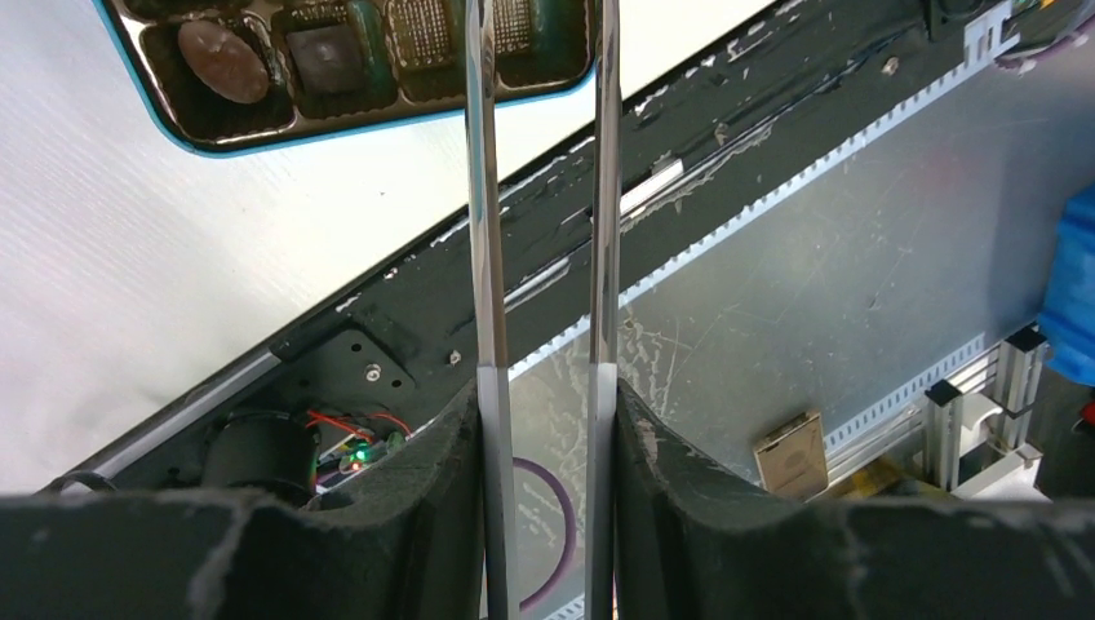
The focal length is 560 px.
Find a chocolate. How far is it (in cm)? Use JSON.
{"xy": [222, 58], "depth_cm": 22.3}
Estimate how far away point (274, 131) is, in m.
0.225
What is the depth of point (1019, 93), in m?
0.434
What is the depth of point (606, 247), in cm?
11.5
